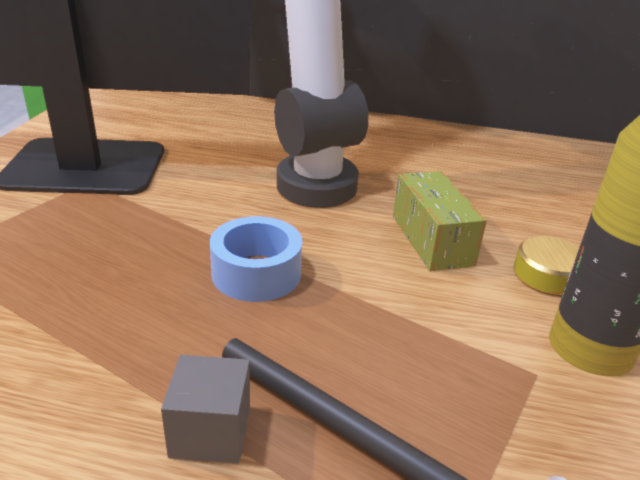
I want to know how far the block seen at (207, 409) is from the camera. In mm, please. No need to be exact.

465

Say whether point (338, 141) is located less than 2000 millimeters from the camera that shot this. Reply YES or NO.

YES

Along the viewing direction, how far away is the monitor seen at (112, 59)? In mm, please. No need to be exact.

829

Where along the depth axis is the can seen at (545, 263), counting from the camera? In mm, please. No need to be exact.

704

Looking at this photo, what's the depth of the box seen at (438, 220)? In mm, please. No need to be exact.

709

